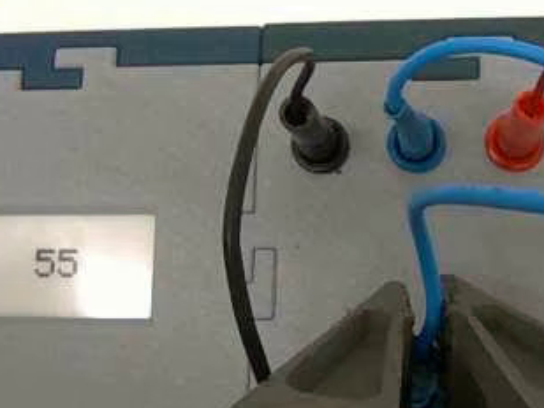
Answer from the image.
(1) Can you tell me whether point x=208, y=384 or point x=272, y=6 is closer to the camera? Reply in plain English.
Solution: The nearer to the camera, of point x=208, y=384 and point x=272, y=6, is point x=208, y=384.
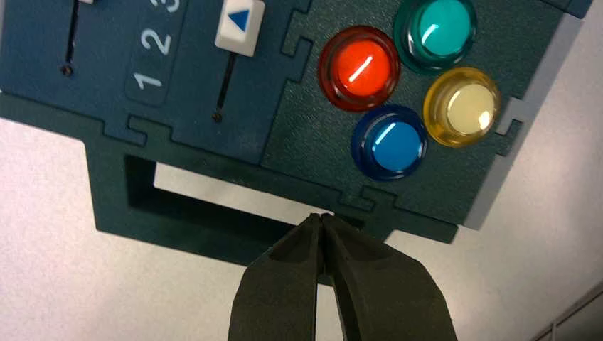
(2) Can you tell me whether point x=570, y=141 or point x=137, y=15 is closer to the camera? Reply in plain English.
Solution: The nearer to the camera, of point x=570, y=141 and point x=137, y=15, is point x=137, y=15.
